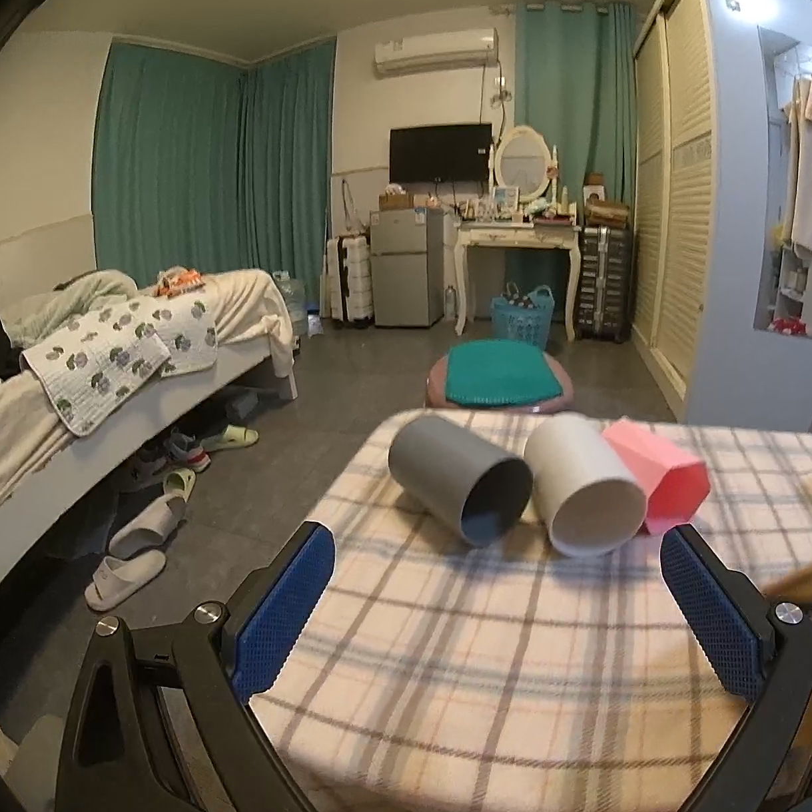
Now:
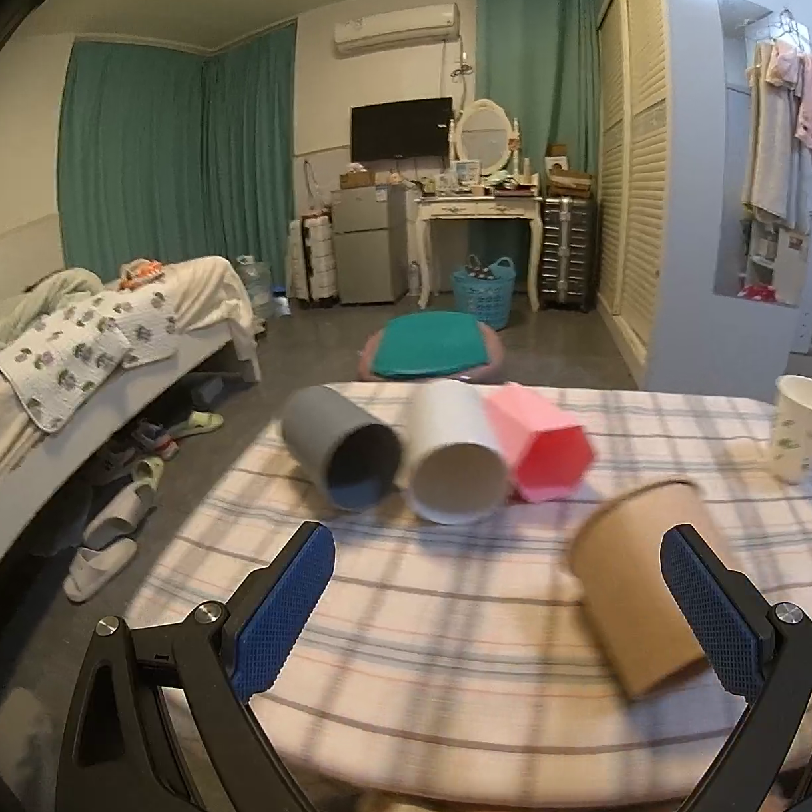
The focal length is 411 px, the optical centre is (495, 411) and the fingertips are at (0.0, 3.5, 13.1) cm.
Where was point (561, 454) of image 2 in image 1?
[683, 489]
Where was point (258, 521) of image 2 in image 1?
[368, 555]
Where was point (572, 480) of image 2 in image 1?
[689, 513]
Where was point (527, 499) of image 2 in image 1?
[649, 531]
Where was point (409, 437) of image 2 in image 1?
[538, 472]
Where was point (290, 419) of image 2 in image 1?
[401, 449]
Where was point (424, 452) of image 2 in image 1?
[573, 488]
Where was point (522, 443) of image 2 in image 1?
[659, 480]
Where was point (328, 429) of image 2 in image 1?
[459, 463]
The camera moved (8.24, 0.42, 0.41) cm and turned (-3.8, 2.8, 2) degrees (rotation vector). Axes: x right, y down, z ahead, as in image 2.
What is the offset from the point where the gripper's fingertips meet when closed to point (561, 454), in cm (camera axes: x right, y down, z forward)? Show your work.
Same point in image 1: (683, 489)
Lens distortion: too large to triangulate
Depth ~ 28.7 cm
Right of the camera = (x - centre x) * depth / focal length = (561 - 495) * 28.7 / 411 = 4.6 cm
Down from the camera = (y - centre y) * depth / focal length = (454 - 411) * 28.7 / 411 = 3.0 cm
From the fingertips = (right, down, depth) - fingertips = (4.6, 3.0, 28.7) - (0.0, 3.5, 13.1) = (4.6, -0.5, 15.6) cm
Between the fingers? no
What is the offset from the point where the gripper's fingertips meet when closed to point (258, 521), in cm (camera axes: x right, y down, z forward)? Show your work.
Same point in image 1: (368, 555)
Lens distortion: too large to triangulate
Depth ~ 27.3 cm
Right of the camera ~ -18.5 cm
Down from the camera ~ 8.6 cm
From the fingertips = (right, down, depth) - fingertips = (-18.5, 8.6, 27.3) - (0.0, 3.5, 13.1) = (-18.5, 5.1, 14.2) cm
Between the fingers? no
